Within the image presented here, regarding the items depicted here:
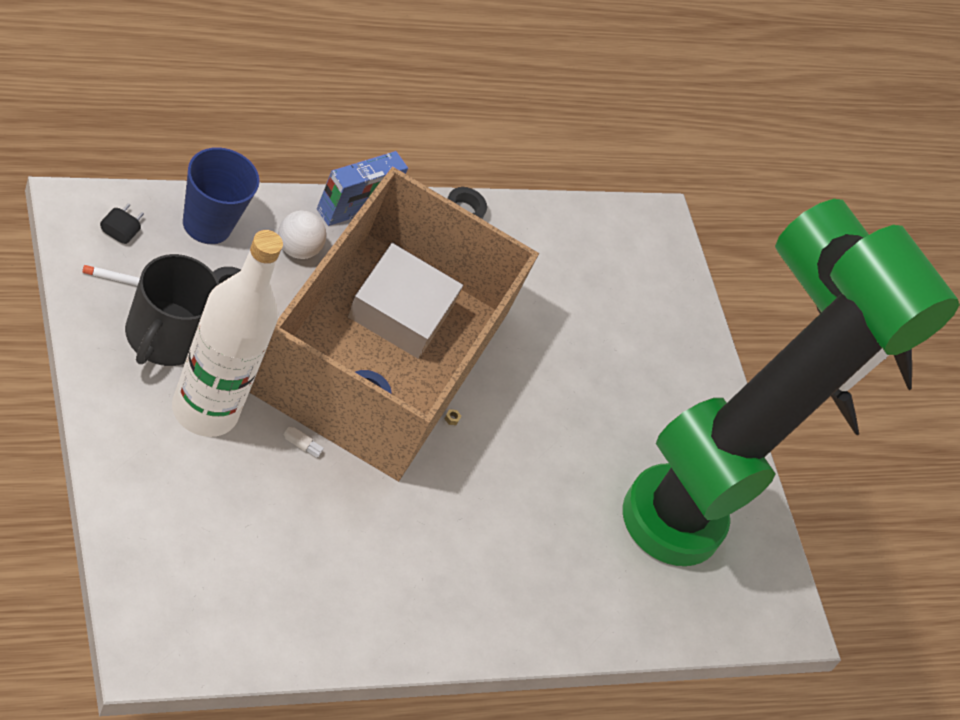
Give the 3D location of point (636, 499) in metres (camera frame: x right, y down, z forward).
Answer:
(0.178, 0.159, 2.605)

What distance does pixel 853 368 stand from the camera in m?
2.42

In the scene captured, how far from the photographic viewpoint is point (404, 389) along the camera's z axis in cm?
263.6

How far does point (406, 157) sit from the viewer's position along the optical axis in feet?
13.64

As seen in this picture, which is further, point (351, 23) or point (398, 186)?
point (351, 23)

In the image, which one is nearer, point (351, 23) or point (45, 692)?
point (45, 692)

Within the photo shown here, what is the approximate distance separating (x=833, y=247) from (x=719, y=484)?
0.28m

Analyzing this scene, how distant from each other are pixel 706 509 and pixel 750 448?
0.08 meters

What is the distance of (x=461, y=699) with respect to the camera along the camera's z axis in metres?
3.53

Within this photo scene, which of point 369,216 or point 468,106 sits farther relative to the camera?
point 468,106

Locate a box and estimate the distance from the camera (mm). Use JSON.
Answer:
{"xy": [354, 186], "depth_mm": 2705}

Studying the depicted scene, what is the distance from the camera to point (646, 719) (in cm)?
360.9

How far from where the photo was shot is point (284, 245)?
8.779 ft

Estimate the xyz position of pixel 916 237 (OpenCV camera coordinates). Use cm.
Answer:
(84.9, -23.8, 445.0)

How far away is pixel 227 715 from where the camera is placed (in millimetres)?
3388

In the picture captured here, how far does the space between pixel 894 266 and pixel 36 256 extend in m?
0.97

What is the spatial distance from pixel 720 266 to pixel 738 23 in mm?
666

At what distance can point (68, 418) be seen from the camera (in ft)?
8.12
